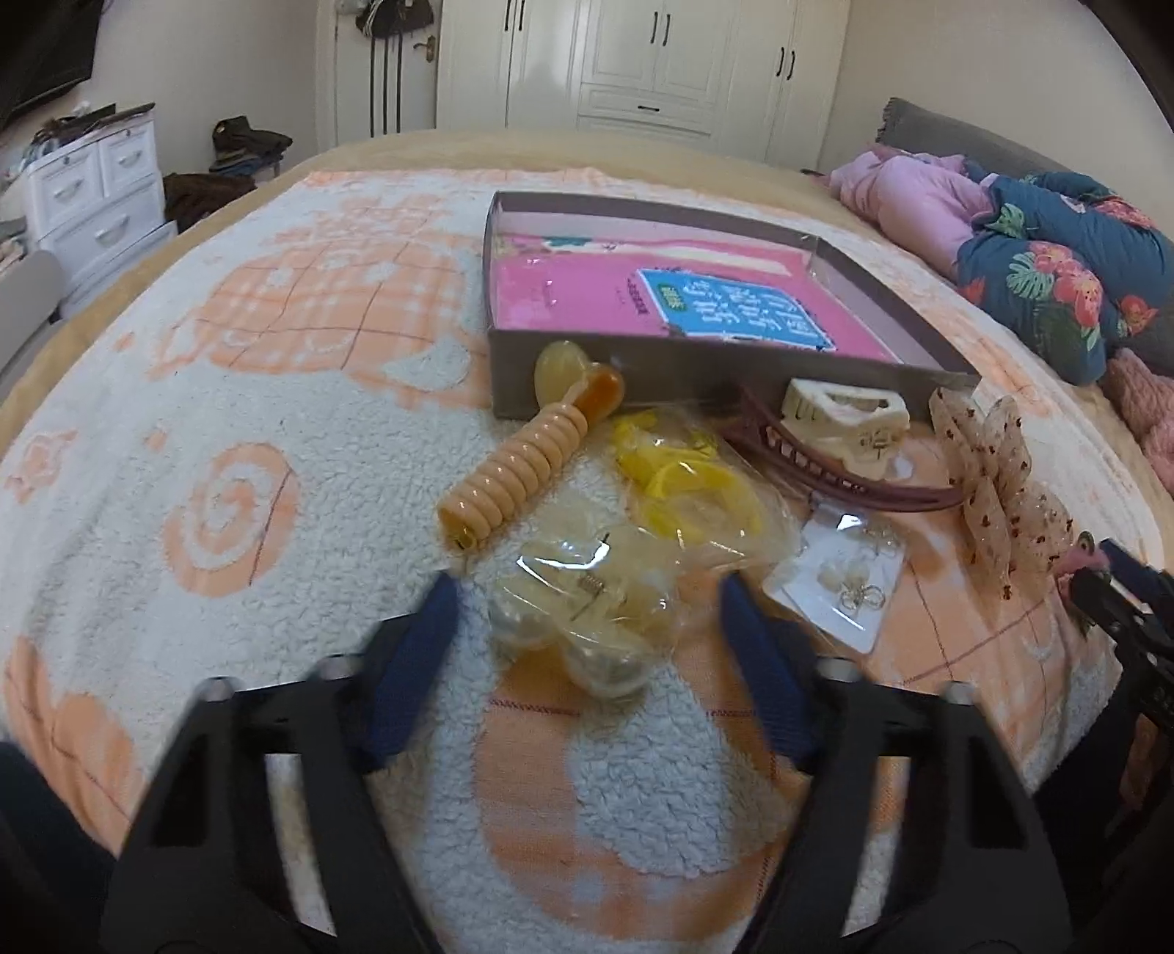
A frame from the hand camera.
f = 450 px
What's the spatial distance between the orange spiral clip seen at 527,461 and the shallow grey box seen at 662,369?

0.065 meters.

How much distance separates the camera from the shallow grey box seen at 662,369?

0.167 meters.

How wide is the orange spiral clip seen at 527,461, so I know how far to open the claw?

0.018 meters.

